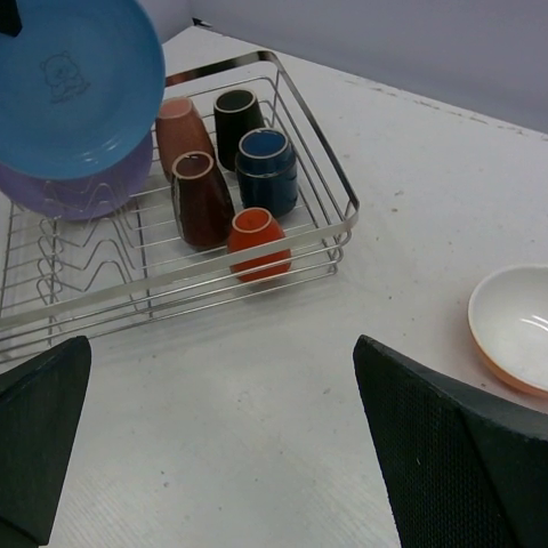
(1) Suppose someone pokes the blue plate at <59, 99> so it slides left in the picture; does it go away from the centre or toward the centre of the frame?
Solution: Away from the centre
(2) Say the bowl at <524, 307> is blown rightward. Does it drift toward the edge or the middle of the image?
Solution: The edge
